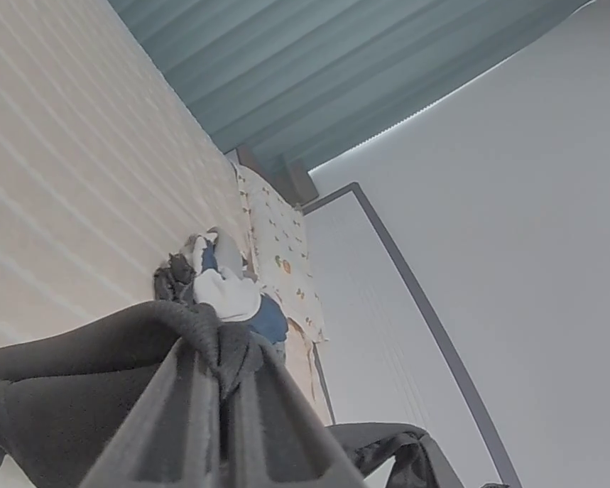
(1) Does the spot at (162, 23) appear deeper in the image than the spot at (143, 285)?
Solution: yes
(2) Between the spot at (22, 47) and the spot at (427, 25), which is nearer the lens?
Solution: spot at (22, 47)
(3) Between the spot at (395, 307) and the spot at (323, 50), which is nearer the lens?
Solution: spot at (395, 307)
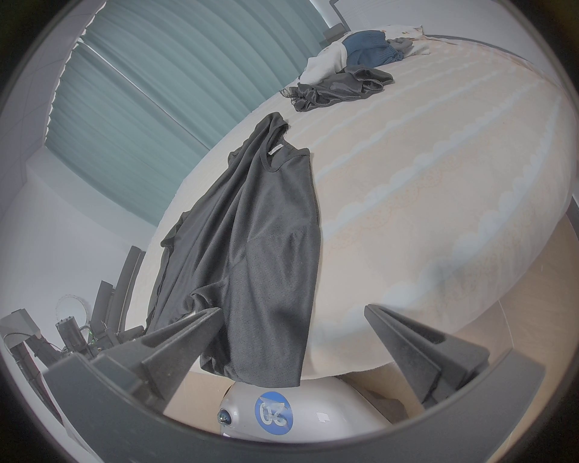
(4) Does the spot at (335, 366) appear deeper in the image than the spot at (406, 162)?
Solution: no
(5) Between the spot at (356, 339) and the spot at (269, 89), which is nearer the lens?
Solution: spot at (356, 339)
(6) Between the spot at (312, 289) and the spot at (367, 305), which is nearer the lens?
Solution: spot at (367, 305)
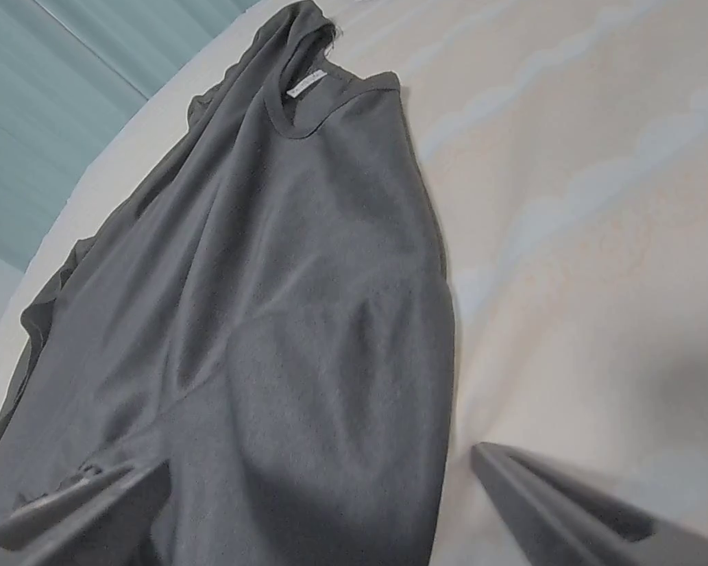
(7) Does the spot at (384, 188) appear deeper in the image than the spot at (580, 297)?
Solution: yes
(8) Between the spot at (203, 320) and the spot at (210, 4), which is nearer the lens?
Solution: spot at (203, 320)
(9) Between the spot at (338, 136) and the spot at (138, 445), which is nearer the lens?
Solution: spot at (138, 445)
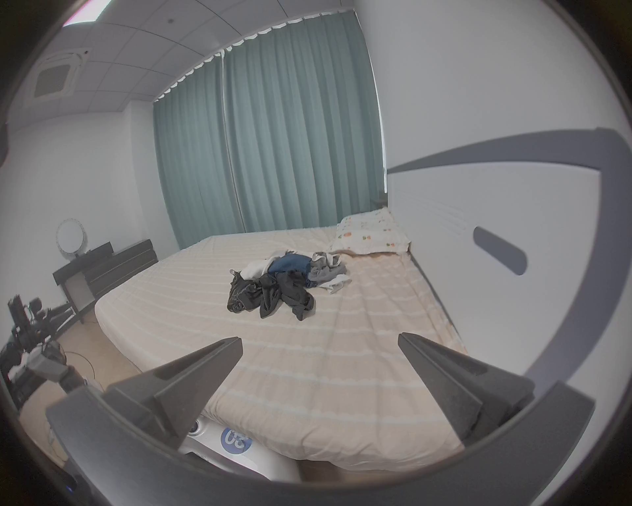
(10) Does the spot at (384, 202) appear deeper in the image than the spot at (211, 201)?
Solution: no
(11) Between the spot at (228, 382) and the spot at (235, 162), which is nearer the lens?
Solution: spot at (228, 382)
(12) Between the spot at (256, 200) and the spot at (276, 115), which is nearer the lens?
Solution: spot at (276, 115)
